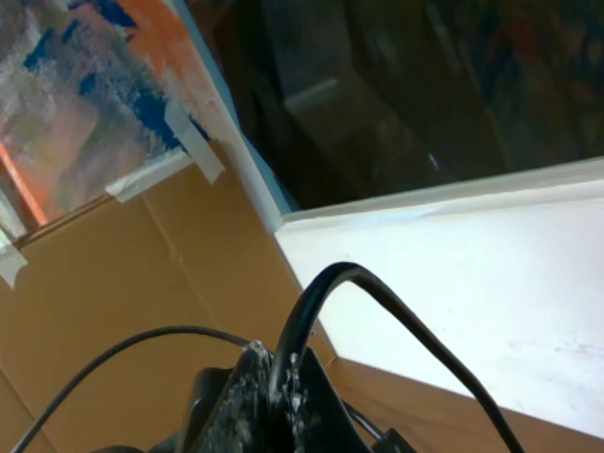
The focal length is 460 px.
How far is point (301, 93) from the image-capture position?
90.6cm

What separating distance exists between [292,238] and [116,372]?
46.3 cm

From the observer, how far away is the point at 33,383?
83.1cm

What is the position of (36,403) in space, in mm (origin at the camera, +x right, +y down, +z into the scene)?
(-498, 333, 832)

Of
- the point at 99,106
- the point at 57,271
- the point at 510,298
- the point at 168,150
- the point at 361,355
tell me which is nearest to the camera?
the point at 510,298

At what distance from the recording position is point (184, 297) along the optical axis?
98.4 cm

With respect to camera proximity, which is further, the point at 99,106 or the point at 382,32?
the point at 99,106

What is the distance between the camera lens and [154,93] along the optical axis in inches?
38.71

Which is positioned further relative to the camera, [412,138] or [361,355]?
[361,355]

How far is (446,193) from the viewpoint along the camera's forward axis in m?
0.693

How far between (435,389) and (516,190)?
473mm

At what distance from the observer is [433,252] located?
719 mm

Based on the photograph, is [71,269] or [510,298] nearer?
[510,298]

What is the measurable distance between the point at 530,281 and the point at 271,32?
2.096 feet

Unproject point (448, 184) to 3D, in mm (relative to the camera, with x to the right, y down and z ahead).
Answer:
(221, -65, 723)

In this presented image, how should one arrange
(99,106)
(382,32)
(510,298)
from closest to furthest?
(510,298) → (382,32) → (99,106)

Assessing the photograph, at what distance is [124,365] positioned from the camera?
0.916 metres

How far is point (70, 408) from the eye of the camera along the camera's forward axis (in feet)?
2.828

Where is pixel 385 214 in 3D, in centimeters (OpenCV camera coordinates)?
(13.5, -2.0, 77.2)

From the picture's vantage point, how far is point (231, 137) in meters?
1.065

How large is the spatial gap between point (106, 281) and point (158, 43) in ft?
1.731

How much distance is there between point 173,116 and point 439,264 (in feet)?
2.108

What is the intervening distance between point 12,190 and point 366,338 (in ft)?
2.541
